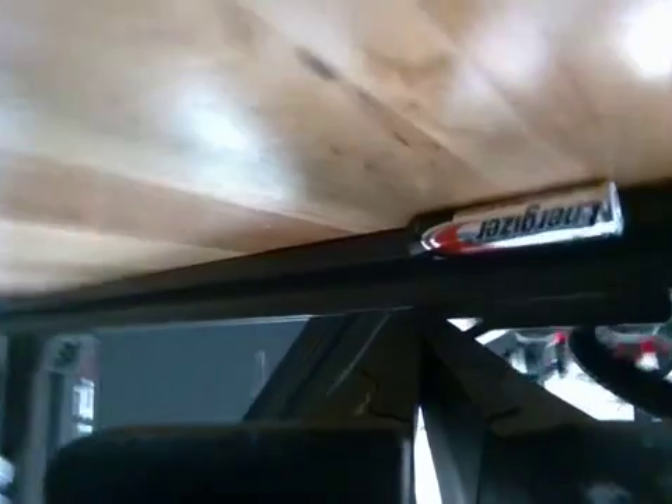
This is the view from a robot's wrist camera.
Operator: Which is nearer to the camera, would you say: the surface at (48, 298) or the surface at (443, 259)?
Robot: The surface at (443, 259)
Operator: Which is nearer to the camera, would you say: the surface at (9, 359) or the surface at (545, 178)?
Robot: The surface at (545, 178)
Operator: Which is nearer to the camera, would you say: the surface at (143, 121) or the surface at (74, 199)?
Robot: The surface at (143, 121)
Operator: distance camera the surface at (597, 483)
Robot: 3.4 centimeters
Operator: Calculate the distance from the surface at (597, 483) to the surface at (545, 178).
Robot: 6.9 centimeters
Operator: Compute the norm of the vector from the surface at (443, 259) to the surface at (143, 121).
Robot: 7.7 centimeters
